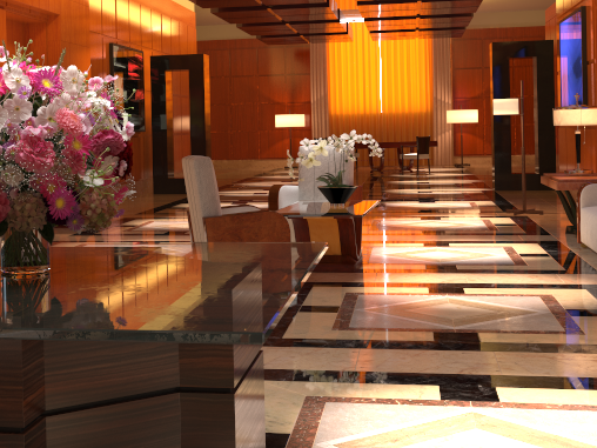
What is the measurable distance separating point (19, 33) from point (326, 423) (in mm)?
10639

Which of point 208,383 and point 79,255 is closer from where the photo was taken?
point 208,383

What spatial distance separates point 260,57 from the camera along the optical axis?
29.8m

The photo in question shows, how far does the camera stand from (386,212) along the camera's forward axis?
1396cm

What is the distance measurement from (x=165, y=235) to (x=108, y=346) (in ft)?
29.0

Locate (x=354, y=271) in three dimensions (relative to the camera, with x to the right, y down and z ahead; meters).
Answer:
(0.43, 0.36, 8.27)

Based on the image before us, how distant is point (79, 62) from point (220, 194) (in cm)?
456

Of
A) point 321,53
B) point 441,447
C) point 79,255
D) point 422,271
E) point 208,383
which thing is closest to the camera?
point 208,383

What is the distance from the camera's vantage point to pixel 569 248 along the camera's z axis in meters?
9.72

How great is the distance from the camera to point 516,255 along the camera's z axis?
924cm

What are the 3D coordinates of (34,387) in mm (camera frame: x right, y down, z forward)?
(-593, 369, 2330)

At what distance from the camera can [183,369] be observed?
103 inches

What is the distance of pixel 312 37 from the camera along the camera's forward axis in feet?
80.8

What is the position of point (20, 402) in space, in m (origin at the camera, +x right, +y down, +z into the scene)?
(-0.61, 0.39, 2.26)

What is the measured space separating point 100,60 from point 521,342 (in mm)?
11572

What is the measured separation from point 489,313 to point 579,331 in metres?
0.67

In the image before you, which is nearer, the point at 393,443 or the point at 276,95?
the point at 393,443

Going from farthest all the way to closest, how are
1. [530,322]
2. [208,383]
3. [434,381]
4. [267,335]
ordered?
[530,322]
[434,381]
[208,383]
[267,335]

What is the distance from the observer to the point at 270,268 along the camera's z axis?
9.69ft

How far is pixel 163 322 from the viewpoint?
7.04ft

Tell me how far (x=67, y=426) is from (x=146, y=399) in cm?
22

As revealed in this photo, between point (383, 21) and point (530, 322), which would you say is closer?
point (530, 322)

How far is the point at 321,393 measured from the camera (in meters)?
4.57
